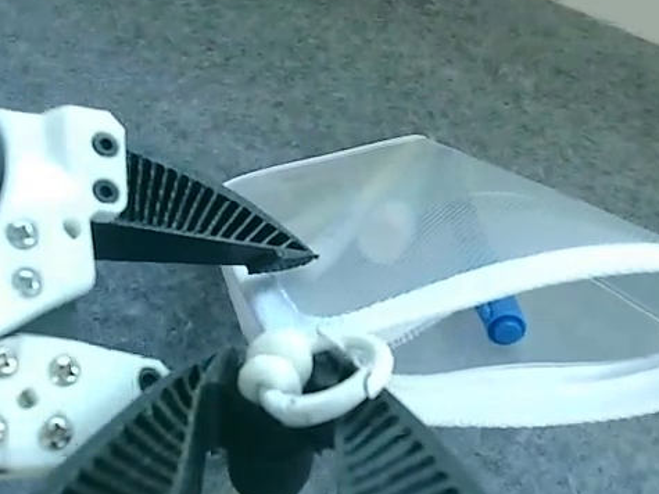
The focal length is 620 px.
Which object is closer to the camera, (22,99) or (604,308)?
(604,308)

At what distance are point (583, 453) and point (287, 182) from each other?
186mm

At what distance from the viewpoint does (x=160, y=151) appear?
340mm

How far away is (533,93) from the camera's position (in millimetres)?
396

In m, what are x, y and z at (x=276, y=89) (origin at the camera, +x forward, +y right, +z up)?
(0.377, -0.032, 0.095)

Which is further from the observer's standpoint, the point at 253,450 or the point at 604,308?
the point at 604,308

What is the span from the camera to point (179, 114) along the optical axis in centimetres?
35.8

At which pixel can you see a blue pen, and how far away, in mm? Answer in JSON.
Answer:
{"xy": [502, 322], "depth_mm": 268}

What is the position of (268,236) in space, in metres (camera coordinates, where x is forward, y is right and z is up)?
(0.187, -0.018, 0.003)

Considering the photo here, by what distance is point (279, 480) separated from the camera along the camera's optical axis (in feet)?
0.394

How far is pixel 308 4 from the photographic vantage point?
0.429m

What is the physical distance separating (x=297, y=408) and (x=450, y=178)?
9.87 inches

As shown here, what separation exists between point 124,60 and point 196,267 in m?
0.160

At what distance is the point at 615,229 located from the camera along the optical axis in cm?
33.5

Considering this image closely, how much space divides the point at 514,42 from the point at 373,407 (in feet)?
1.242

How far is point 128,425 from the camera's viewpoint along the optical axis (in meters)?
0.095

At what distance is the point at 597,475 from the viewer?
0.262 m

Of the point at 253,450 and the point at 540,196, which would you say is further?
the point at 540,196
